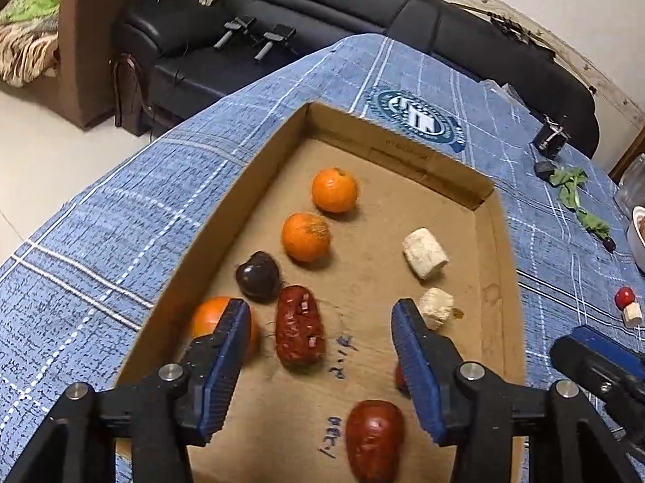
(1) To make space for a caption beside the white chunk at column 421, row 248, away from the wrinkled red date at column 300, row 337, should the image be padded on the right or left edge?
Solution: Right
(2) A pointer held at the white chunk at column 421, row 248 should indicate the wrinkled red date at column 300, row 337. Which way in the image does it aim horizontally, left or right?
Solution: Left
